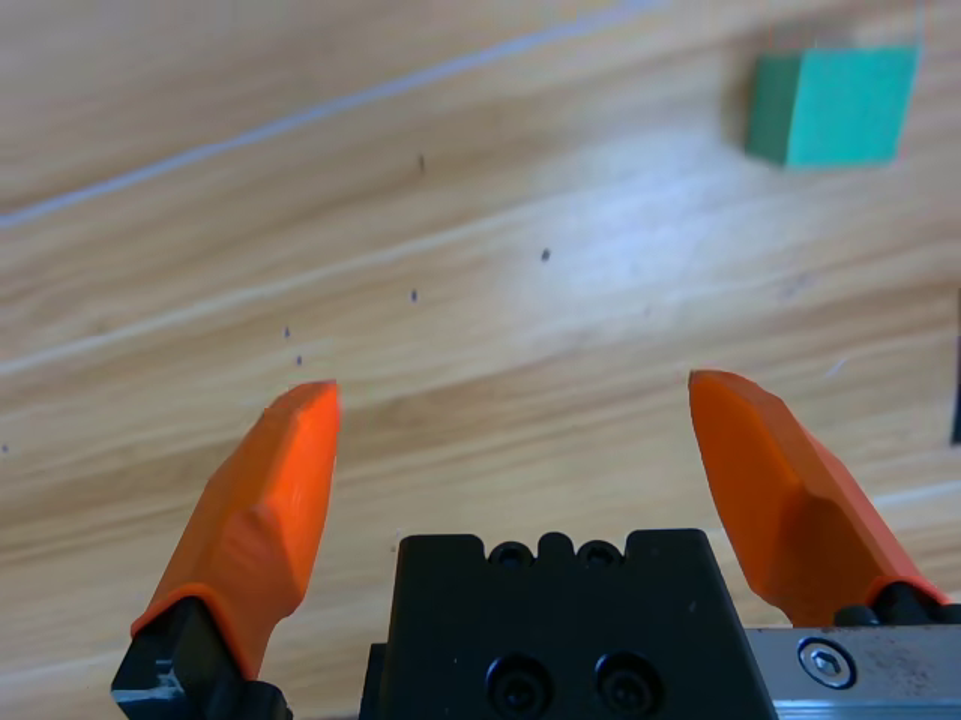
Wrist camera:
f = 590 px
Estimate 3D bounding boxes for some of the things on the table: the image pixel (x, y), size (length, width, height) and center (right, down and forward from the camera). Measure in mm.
green cube: [813, 108]; [43, 39, 41]; [133, -100, 231] mm

